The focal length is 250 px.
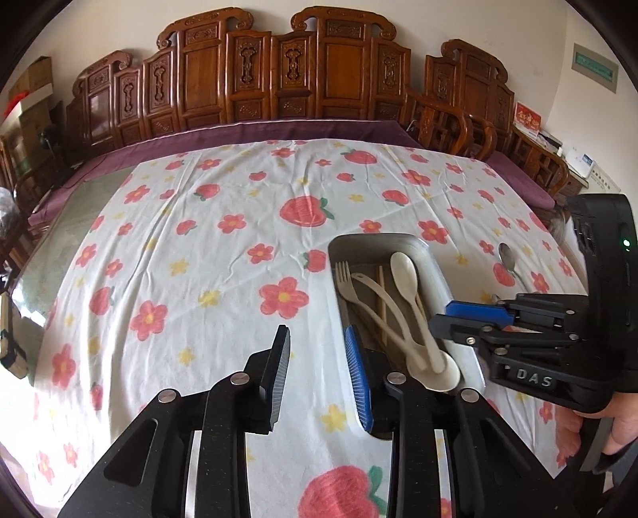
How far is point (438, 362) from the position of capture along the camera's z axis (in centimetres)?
21.1

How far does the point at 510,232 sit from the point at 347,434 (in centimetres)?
49.1

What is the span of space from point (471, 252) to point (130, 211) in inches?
24.69

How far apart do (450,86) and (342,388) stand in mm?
1515

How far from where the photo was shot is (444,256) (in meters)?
0.33

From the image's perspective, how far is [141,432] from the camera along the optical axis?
0.05 m

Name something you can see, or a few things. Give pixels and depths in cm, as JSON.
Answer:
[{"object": "tray", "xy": [378, 238], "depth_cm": 27.6}, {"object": "fork", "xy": [343, 279], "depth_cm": 27.3}]

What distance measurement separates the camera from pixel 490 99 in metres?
0.93

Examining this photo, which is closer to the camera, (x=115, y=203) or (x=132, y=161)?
(x=115, y=203)

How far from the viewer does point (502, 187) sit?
0.53m

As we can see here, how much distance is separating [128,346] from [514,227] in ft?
2.34

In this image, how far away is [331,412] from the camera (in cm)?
20.0

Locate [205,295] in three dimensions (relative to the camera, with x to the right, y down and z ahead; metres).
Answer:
(-0.135, 0.029, 0.270)

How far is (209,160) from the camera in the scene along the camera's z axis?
486 mm

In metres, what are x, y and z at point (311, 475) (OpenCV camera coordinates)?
(-0.006, 0.179, 0.160)

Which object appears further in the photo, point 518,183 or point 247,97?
point 247,97

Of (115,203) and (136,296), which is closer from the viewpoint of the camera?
(136,296)

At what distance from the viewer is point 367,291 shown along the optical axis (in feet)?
0.94
